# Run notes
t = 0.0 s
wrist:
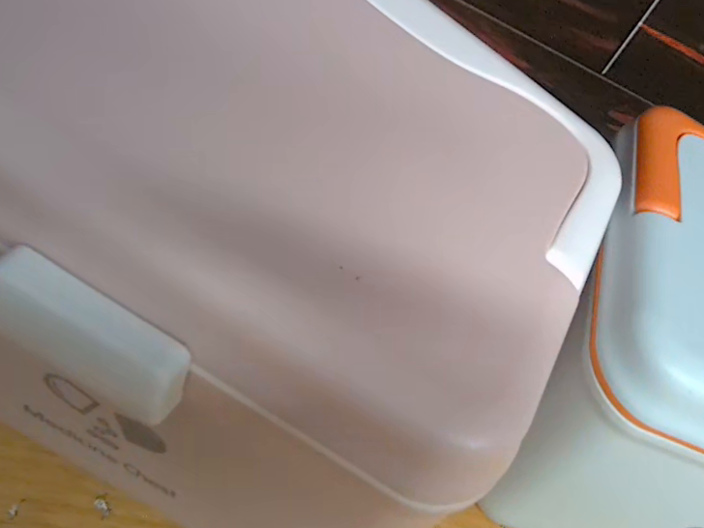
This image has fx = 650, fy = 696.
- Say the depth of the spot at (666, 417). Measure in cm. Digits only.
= 21.2
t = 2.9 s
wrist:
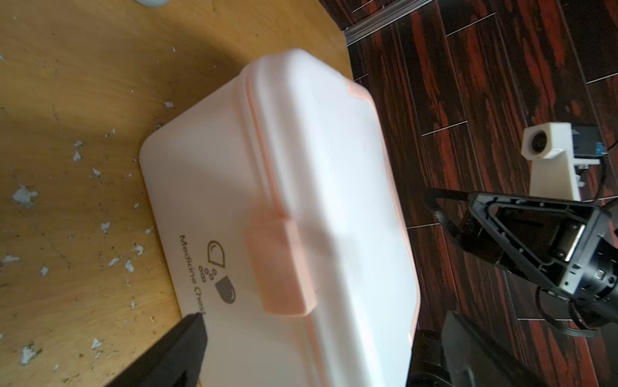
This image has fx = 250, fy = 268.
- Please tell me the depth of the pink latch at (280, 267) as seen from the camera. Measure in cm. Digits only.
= 13.3
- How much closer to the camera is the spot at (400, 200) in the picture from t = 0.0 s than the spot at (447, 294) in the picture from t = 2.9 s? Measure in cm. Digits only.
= 43.1
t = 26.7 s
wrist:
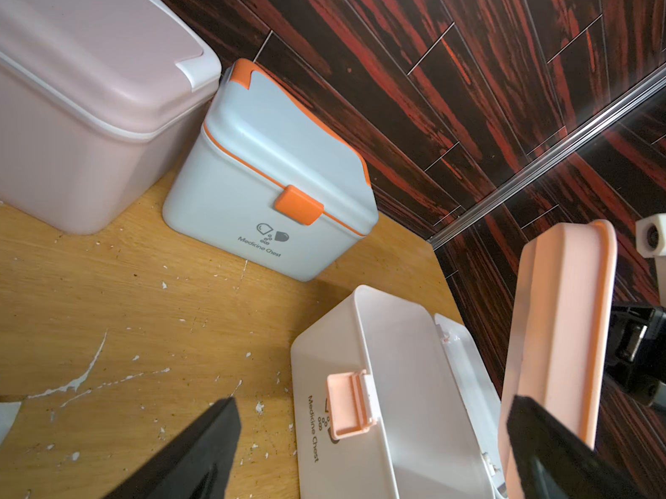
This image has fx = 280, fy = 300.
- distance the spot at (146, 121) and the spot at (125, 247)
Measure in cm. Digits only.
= 14.2
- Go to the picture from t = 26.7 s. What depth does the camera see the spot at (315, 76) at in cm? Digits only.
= 54.0
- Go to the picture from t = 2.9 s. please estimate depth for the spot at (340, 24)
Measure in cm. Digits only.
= 72.4
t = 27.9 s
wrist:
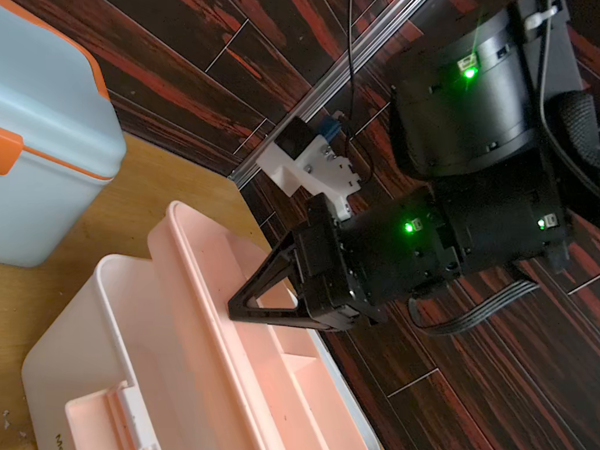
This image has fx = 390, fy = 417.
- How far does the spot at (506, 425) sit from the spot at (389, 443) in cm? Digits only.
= 19.8
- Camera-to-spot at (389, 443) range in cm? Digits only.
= 76.4
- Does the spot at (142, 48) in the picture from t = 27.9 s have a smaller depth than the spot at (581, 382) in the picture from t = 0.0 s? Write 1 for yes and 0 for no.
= 0
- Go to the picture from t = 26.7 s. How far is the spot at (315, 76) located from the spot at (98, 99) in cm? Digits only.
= 41.9
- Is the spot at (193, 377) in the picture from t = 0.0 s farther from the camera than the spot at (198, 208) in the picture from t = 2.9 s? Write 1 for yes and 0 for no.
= 1
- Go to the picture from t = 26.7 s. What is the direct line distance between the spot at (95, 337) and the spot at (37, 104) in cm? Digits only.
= 16.0
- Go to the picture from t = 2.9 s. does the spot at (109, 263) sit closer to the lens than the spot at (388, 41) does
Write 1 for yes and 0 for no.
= 1
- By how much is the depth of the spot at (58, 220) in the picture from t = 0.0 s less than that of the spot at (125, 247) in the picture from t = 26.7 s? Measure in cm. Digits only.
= 12.8
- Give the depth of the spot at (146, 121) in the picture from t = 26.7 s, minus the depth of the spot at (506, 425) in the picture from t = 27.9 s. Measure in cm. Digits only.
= -47.8
